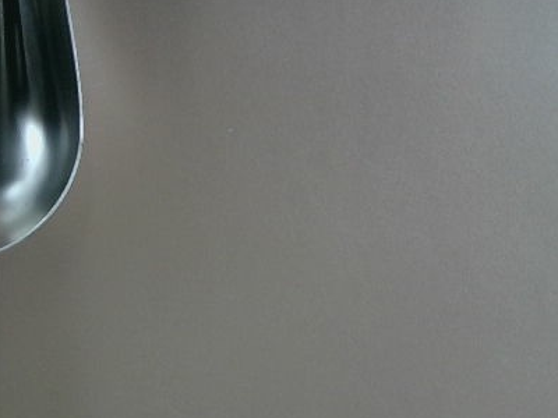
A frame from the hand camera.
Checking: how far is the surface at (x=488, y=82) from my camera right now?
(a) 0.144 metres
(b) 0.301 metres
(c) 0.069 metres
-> (b)
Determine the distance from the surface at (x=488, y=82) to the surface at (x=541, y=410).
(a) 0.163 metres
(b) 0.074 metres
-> (a)
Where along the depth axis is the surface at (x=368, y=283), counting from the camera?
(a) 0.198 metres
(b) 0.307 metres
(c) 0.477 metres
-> (b)
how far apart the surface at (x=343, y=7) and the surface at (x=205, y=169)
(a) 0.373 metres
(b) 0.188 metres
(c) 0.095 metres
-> (c)
